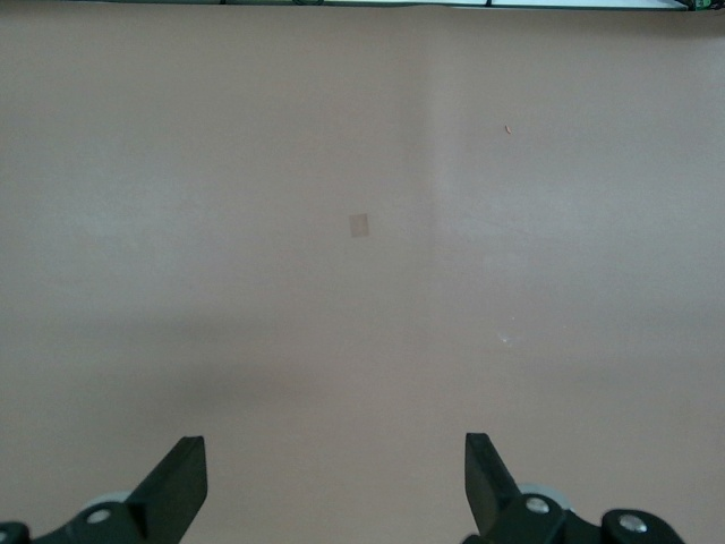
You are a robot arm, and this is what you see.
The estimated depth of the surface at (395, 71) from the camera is 22.3 inches.
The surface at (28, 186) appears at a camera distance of 22.3 inches.
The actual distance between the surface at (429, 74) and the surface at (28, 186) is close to 21.3 inches.
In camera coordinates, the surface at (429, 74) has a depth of 22.4 inches.
